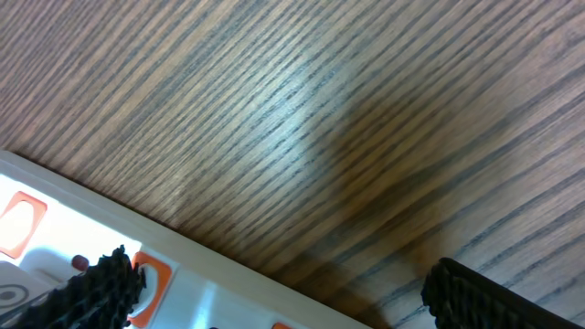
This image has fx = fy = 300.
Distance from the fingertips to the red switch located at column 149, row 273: 48 mm.
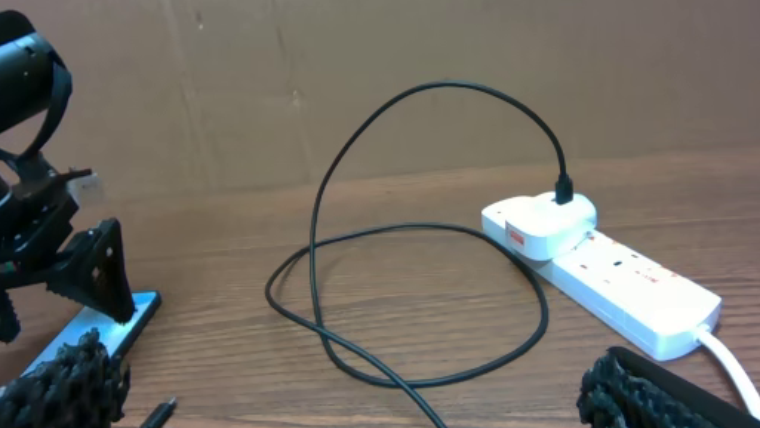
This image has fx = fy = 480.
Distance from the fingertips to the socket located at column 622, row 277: 311 mm.
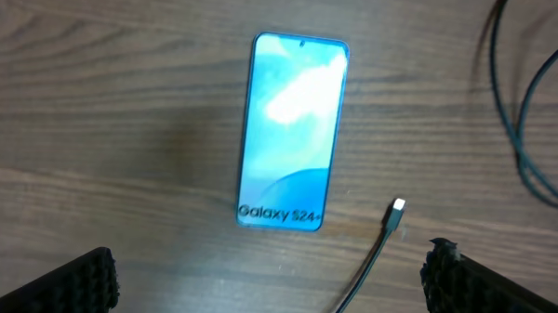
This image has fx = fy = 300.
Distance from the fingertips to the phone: 162 mm.
